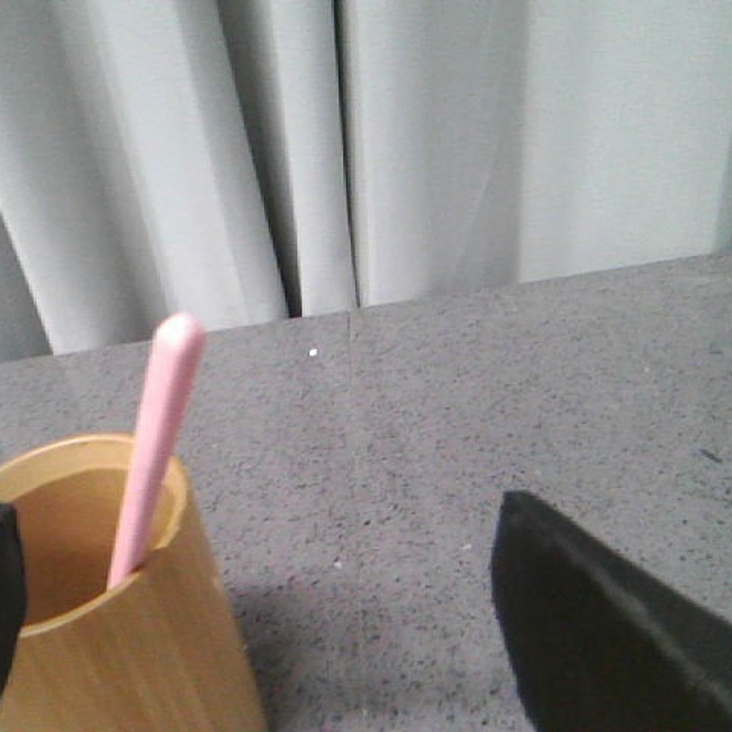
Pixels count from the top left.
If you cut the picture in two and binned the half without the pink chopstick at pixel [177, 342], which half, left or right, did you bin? Right
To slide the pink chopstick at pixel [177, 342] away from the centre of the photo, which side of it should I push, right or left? Right
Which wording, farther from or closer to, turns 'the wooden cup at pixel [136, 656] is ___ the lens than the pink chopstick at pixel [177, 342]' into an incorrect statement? Closer to
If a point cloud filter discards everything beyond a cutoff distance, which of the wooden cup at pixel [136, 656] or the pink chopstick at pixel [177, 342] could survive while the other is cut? The pink chopstick
